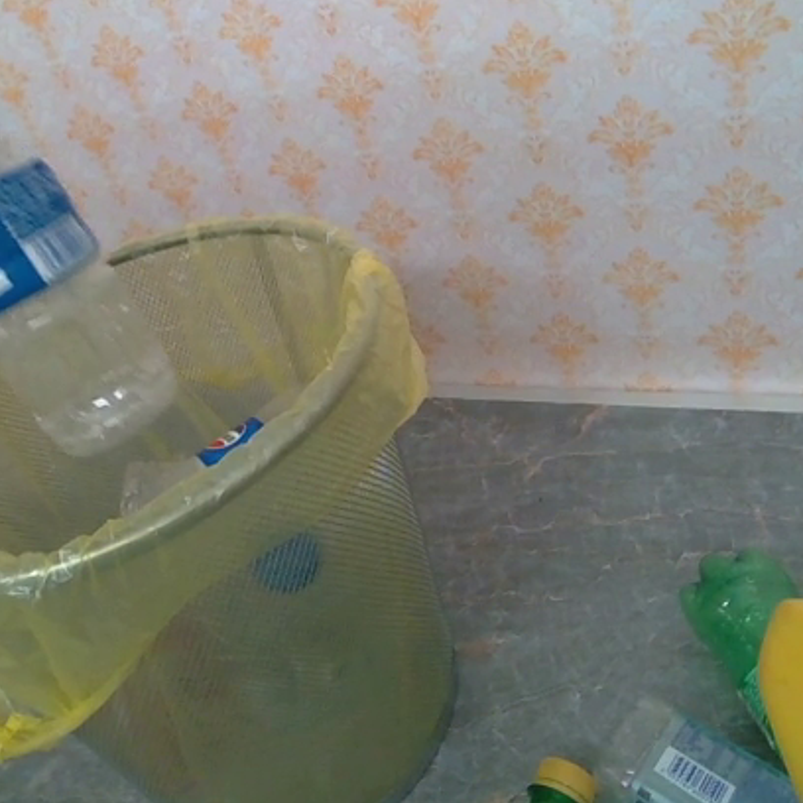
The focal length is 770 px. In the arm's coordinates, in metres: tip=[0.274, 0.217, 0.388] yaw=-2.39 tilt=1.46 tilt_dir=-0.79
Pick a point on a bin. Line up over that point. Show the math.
Bin: at (325, 613)
Spot straight below the gripper: below the image
Error right in the image ≈ -0.075 m
Error up in the image ≈ 0.159 m
Image right, in the arm's axes = (cos(yaw), sin(yaw)) = (cos(-2.39), sin(-2.39)) = (-0.731, -0.683)
Image up, in the arm's axes = (-sin(yaw), cos(yaw)) = (0.683, -0.731)
Move = error right · image right + error up · image up = -0.075 · (-0.731, -0.683) + 0.159 · (0.683, -0.731) = (0.163, -0.065) m
New position = tip + move = (0.274, 0.217) + (0.163, -0.065) = (0.437, 0.152) m
Length of the move = √(0.163² + (-0.065)²) = 0.175 m
Lined up already (within 0.02 m)? 0.175 ≥ 0.02, so no
